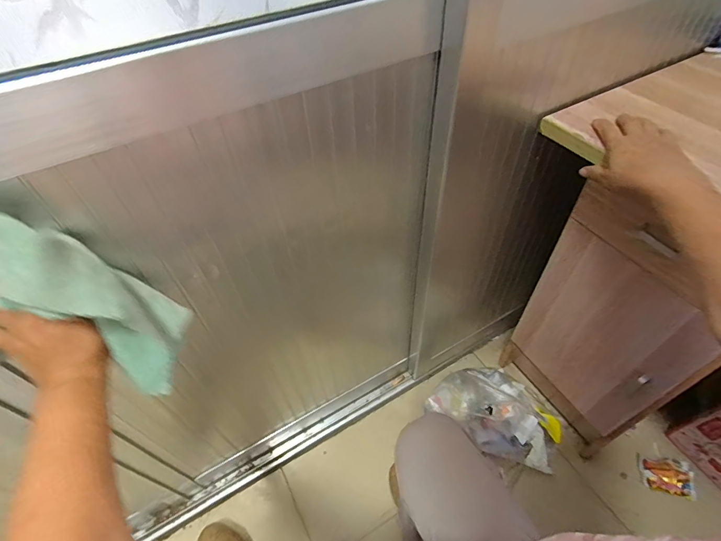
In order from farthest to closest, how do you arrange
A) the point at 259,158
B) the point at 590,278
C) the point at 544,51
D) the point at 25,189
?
the point at 590,278, the point at 544,51, the point at 259,158, the point at 25,189

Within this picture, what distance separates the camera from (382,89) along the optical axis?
44.2 centimetres

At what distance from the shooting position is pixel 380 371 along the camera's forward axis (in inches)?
38.65

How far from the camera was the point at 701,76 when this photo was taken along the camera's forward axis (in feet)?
1.998

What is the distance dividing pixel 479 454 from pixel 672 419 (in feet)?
2.308

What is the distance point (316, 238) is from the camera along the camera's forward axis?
0.560 m

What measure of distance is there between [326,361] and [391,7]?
0.628m

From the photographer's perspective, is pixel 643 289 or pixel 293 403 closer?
pixel 643 289

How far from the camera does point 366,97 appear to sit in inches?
17.32

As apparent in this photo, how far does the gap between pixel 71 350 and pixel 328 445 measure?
713 mm

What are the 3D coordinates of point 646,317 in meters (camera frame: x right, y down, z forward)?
(0.440, 0.072, 0.593)

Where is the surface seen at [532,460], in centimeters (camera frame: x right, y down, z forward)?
(39.6, 43.7, 88.6)

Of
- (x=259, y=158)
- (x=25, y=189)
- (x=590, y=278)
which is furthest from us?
(x=590, y=278)

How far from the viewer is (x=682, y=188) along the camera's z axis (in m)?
0.411

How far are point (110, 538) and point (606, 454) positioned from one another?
40.22 inches

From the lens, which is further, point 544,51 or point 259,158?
point 544,51

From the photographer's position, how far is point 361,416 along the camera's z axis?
0.996 metres

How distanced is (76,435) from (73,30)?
0.321 meters

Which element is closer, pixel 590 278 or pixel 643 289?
pixel 643 289

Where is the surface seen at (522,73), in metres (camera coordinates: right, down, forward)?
(0.220, -0.267, 0.522)

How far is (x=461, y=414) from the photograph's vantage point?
2.866 feet

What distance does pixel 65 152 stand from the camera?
0.565m

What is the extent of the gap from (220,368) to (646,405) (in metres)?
0.728
